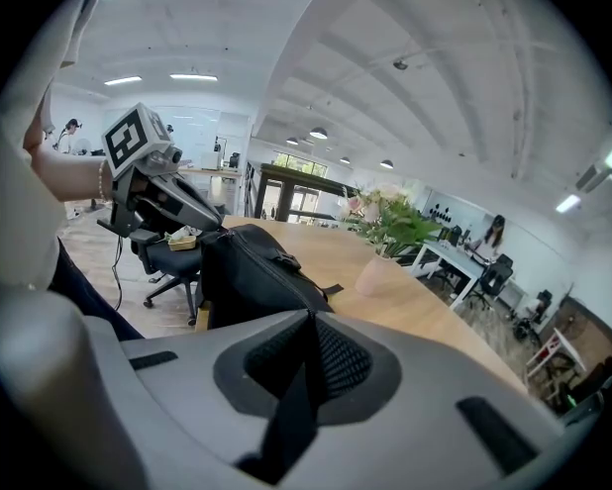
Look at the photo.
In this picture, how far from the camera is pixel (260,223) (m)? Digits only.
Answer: 0.669
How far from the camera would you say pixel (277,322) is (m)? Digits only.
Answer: 0.089
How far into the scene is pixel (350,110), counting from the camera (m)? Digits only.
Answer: 3.394
